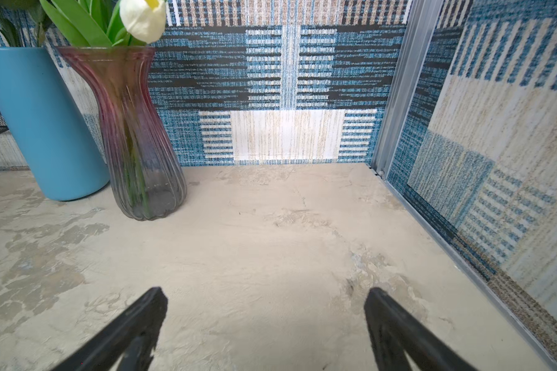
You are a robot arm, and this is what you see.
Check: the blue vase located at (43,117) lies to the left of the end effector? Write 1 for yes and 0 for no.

1

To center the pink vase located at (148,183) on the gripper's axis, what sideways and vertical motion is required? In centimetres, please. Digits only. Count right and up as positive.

(-16.7, -5.0)

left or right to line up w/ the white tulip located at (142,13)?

left

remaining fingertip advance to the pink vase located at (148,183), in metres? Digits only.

0.211

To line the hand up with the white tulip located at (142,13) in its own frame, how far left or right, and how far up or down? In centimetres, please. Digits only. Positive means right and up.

(-9.2, 12.4)

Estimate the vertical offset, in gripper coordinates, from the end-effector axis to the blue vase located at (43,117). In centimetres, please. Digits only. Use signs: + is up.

3.1

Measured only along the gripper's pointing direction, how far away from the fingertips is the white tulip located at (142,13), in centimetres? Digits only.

13.7

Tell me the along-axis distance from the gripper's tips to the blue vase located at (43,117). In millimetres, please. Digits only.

251

